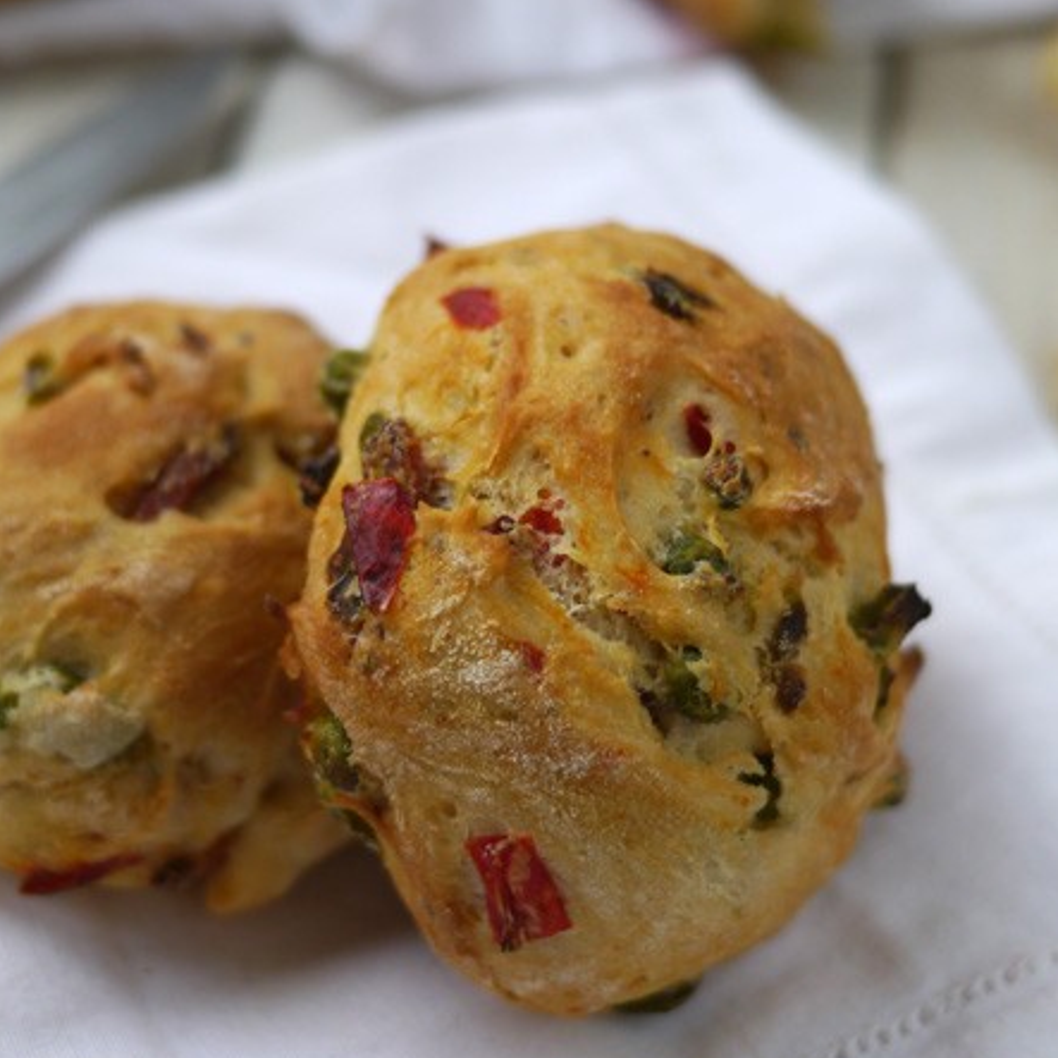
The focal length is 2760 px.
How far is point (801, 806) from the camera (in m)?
0.286
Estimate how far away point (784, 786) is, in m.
0.284
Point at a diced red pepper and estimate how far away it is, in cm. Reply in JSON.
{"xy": [378, 536], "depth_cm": 28.3}
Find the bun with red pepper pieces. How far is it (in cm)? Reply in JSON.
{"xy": [600, 612], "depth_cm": 27.8}
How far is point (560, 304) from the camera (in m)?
0.296
